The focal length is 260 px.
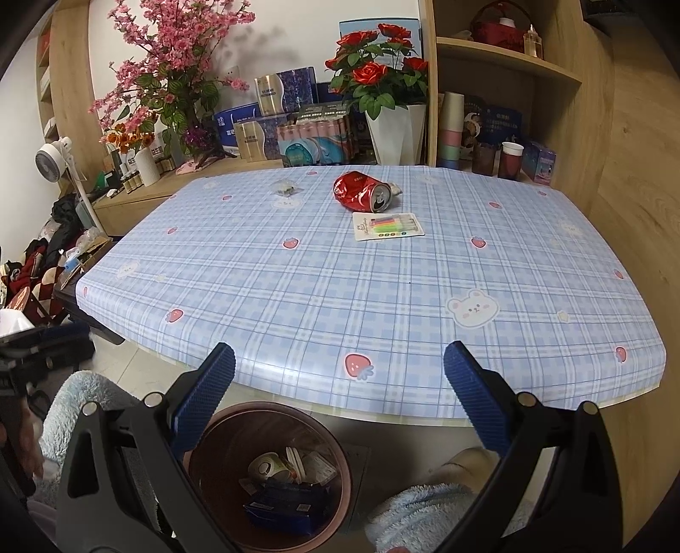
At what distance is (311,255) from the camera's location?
37.8cm

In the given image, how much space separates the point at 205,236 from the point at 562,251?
2.180 ft

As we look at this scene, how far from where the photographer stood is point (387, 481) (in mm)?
492

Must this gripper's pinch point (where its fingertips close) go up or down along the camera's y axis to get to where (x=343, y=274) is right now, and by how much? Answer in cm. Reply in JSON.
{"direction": "up", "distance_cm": 3.5}

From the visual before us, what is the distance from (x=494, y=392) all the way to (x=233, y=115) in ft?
3.907

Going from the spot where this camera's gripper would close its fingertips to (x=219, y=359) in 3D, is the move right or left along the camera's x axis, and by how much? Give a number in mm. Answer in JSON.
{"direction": "left", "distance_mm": 49}

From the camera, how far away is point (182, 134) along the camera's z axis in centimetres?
92.4

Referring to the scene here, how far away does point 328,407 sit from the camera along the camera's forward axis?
0.751 ft

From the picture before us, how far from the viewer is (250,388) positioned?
0.812ft

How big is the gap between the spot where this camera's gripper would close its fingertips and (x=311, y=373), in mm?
134

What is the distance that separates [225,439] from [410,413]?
0.348 meters

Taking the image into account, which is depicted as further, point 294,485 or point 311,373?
point 294,485

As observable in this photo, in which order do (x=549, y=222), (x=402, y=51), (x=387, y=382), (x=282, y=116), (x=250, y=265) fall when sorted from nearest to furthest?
(x=387, y=382) < (x=250, y=265) < (x=549, y=222) < (x=402, y=51) < (x=282, y=116)

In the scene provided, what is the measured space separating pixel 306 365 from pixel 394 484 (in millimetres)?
518

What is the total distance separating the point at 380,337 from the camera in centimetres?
26.5

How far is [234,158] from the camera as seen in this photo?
3.307 ft

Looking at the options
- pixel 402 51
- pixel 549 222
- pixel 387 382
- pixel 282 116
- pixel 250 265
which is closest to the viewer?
pixel 387 382

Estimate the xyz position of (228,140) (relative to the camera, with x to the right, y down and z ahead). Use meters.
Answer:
(-0.497, -0.585, 0.976)

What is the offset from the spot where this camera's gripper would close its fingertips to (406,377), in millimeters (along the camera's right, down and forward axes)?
(61, 62, 99)

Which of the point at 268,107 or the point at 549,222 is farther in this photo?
the point at 268,107

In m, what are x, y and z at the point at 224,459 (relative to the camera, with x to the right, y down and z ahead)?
(-0.219, 0.350, 0.365)

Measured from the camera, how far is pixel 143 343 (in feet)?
0.973

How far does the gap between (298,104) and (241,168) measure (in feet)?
1.026

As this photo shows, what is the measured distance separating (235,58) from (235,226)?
0.933 m

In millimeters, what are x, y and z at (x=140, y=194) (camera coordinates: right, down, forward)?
(-983, -386, 964)

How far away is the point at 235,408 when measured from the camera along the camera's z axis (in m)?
0.355
